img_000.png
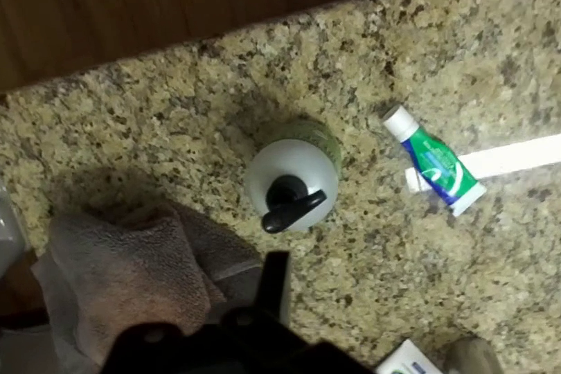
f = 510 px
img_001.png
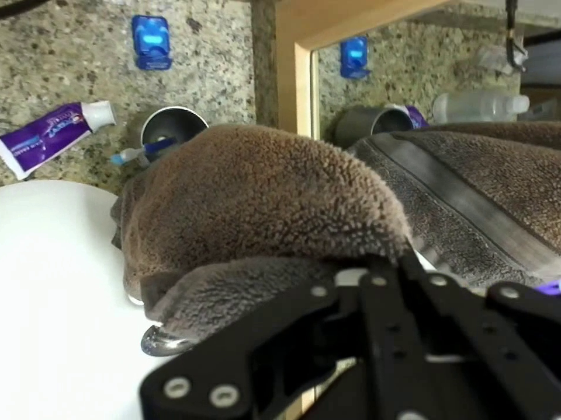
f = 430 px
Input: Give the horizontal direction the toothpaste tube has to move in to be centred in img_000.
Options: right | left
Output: left
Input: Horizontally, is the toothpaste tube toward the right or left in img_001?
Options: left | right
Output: left
